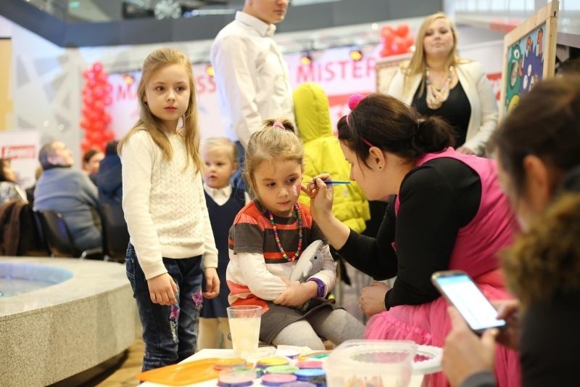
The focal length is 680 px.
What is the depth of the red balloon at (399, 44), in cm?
813.3
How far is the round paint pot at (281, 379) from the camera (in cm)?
142.3
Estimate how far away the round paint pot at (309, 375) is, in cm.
145.1
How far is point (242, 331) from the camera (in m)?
1.680
